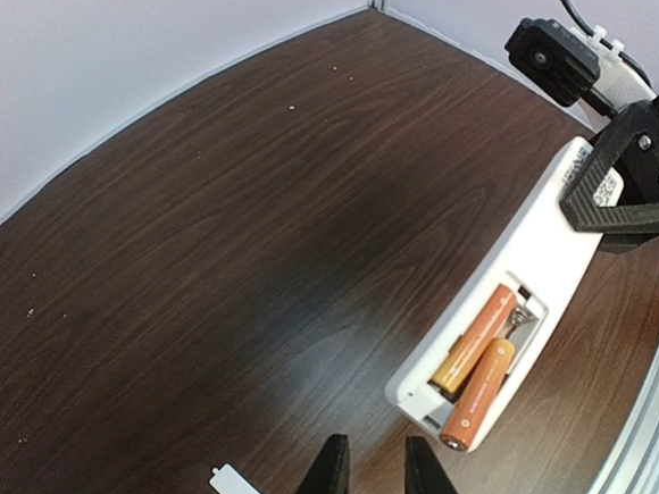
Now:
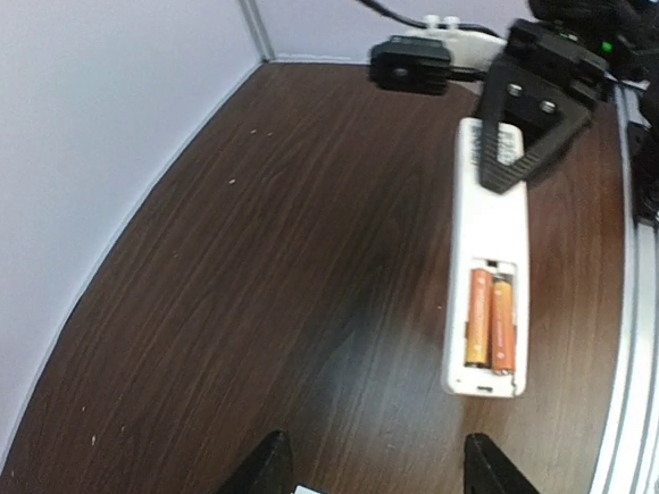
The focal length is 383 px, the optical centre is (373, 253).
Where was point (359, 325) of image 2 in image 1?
[365, 320]
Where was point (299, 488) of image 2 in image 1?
[227, 467]
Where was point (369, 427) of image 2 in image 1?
[331, 434]
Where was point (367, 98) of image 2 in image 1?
[464, 89]
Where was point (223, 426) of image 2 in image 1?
[172, 363]
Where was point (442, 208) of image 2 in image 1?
[499, 236]
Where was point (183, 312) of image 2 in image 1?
[181, 220]
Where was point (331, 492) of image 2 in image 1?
[259, 485]
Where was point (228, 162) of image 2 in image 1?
[296, 87]
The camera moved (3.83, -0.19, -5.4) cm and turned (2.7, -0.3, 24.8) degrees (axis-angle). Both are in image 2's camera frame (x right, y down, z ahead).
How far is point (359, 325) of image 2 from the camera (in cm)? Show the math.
Same point in image 1: (365, 320)
Lens distortion: small
With the camera's turn undone = (365, 320) rotated by (-2.7, 0.3, -24.8) degrees = (400, 335)
Shift in x = 400 − 359 = 41 px
Pixels from centre = 400 − 373 = 27 px
Depth = (focal length × move right − pixels from centre × move ahead) / shift = (383 × 3.83 − 27 × (-5.4)) / 41 = (1466.89 − (-145.8)) / 41 = 1612.69 / 41 = 39.3 cm
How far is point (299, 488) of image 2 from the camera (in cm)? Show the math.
Same point in image 1: (227, 467)
Lens distortion: too large to triangulate
Depth ≈ 30.8 cm
